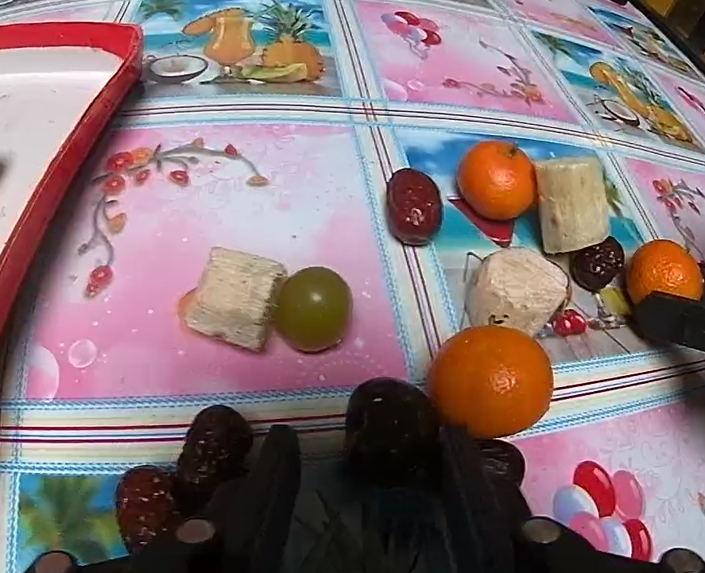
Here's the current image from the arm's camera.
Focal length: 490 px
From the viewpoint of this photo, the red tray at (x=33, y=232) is 13.5 cm away.
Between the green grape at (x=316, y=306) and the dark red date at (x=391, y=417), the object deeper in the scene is the green grape.
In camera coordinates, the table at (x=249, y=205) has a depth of 18.3 cm.
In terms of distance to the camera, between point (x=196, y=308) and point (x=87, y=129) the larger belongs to point (x=87, y=129).
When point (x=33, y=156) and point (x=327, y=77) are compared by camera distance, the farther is point (x=327, y=77).
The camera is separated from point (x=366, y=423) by 11.6 cm.
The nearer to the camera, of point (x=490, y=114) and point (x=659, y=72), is point (x=490, y=114).
